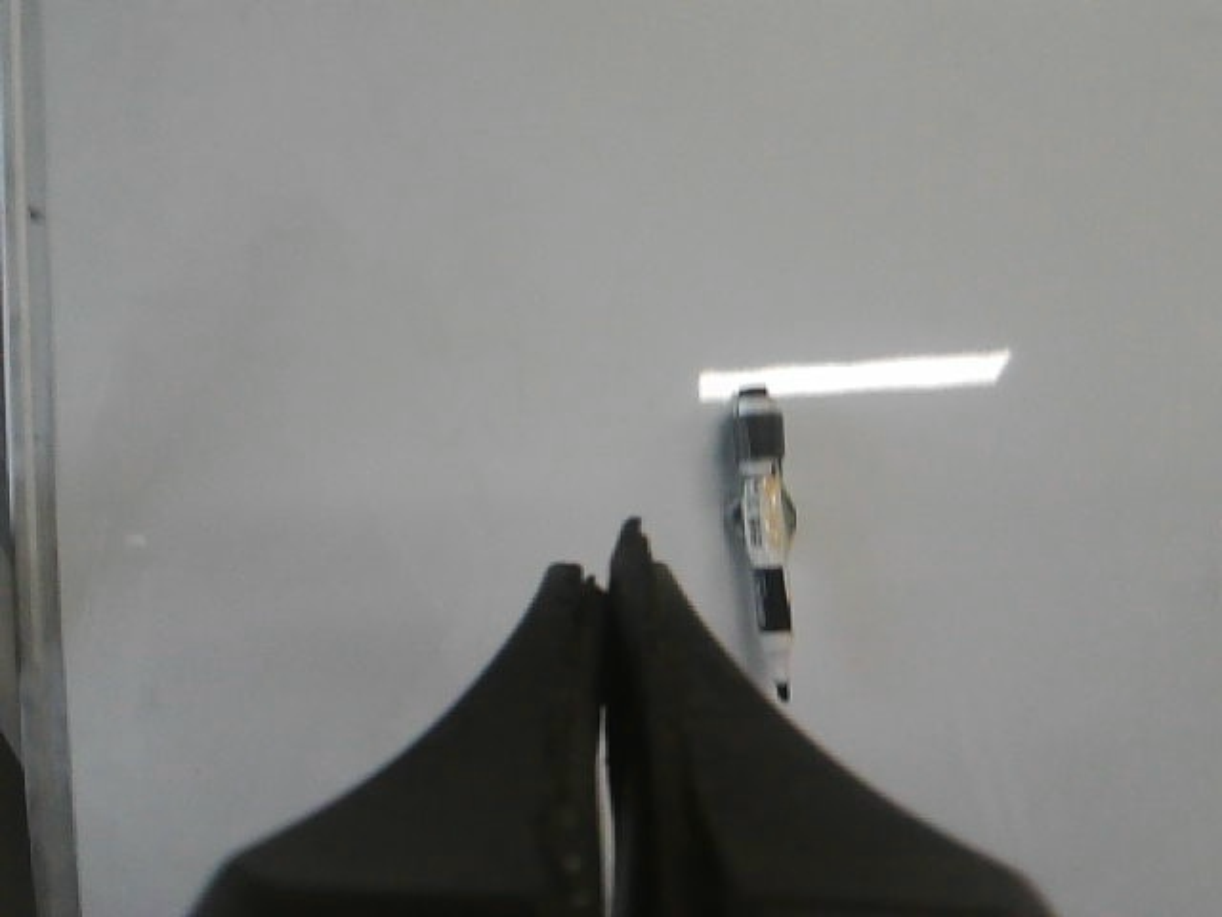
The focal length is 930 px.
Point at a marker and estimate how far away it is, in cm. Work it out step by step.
Location: (766, 514)
Edges: (764, 388), (764, 654)
Span in pixels = 654 - 388 = 266 px
Physical span ~ 11.3 cm
Distance from the camera = focal length * physical span / span in pixels = 930 * 11.3 / 266 = 39.5 cm
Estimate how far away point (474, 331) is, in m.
0.423
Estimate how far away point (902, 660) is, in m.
0.415
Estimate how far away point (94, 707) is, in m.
0.425
